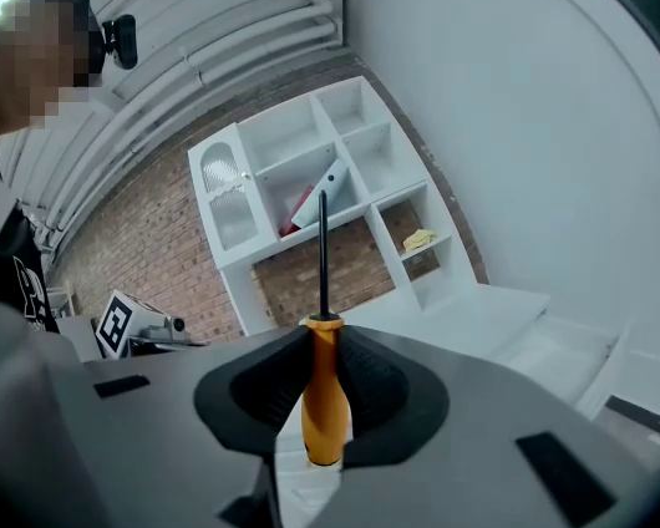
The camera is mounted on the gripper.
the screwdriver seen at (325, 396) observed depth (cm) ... 11.5
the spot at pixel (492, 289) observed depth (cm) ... 60.8
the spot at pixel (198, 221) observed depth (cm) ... 107.3
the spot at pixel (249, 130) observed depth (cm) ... 78.7
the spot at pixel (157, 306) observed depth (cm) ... 111.4
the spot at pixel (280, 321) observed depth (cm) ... 107.9
